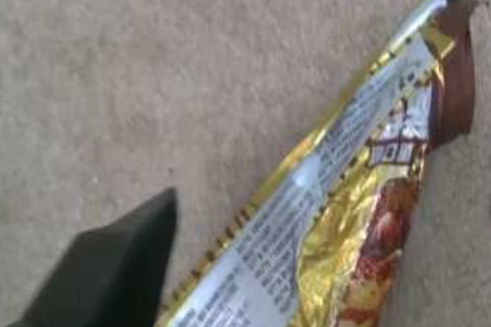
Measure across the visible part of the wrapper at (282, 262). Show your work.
Real size ≈ 6.5 cm
Edge pixels: (221, 234), (381, 309)
Size in the image = √((381 - 221)² + (309 - 234)²) = 177 px
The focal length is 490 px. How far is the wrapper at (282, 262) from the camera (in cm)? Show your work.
Distance from the camera = focal length · real size / size in the image = 490 · 6.5 / 177 = 18.0 cm
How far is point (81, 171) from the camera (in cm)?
21.6
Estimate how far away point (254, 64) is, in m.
0.222
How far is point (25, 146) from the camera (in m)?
0.218
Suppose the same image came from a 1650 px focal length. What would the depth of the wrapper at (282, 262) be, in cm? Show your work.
Distance from the camera = focal length · real size / size in the image = 1650 · 6.5 / 177 = 60.6 cm
